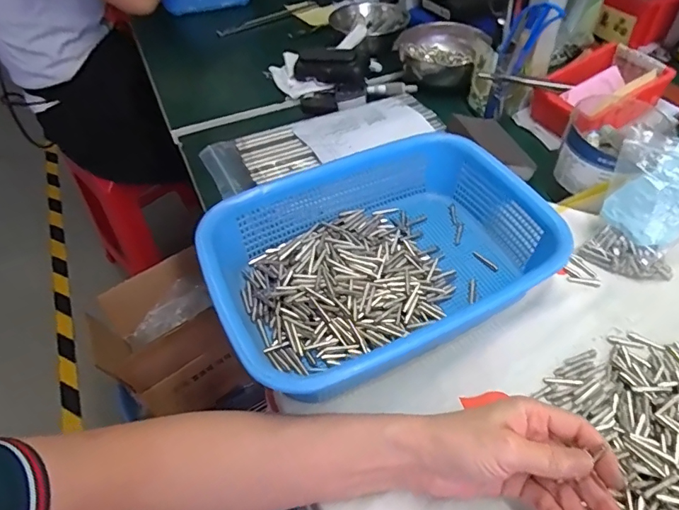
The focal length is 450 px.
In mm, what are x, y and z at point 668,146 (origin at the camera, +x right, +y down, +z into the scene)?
(287, -95, 377)

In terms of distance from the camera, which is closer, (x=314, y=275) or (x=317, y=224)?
(x=314, y=275)

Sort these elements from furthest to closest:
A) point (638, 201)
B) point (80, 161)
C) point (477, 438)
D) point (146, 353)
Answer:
point (80, 161)
point (146, 353)
point (638, 201)
point (477, 438)

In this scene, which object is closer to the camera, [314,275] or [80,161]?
[314,275]

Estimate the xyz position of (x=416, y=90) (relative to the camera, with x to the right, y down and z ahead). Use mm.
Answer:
(110, -231, 633)

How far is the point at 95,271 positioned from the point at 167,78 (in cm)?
82.9

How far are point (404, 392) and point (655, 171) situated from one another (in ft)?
0.961

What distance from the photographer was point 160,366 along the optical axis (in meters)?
0.808

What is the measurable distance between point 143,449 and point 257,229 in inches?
8.25

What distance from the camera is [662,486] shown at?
0.284 meters

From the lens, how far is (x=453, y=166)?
0.471m

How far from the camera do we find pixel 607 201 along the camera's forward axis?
41.5 centimetres

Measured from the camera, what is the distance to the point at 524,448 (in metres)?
0.263

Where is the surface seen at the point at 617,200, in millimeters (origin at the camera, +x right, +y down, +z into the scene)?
(262, -52, 411)

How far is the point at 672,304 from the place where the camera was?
0.399 m

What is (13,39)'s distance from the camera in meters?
0.837

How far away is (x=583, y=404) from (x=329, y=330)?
20.9 cm

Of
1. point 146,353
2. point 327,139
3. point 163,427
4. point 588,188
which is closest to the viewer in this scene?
point 163,427

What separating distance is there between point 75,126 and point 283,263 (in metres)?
0.756

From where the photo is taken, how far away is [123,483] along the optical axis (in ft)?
0.933

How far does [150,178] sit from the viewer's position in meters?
1.155

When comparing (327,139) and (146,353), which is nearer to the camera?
(327,139)

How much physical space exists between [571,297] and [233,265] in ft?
1.029
